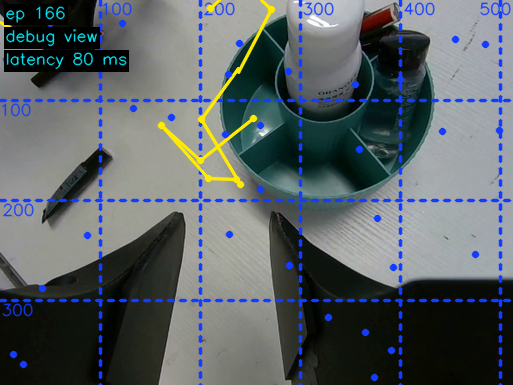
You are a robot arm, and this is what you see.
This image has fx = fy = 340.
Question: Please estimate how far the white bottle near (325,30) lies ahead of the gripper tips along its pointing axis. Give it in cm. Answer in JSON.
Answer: {"estimate_cm": 6.7}

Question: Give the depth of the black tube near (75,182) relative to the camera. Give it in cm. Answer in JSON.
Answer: {"estimate_cm": 35.1}

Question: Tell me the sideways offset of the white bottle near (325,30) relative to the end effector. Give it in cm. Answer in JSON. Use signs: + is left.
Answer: {"left_cm": -4.4}

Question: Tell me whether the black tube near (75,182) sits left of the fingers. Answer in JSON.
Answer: {"estimate": true}

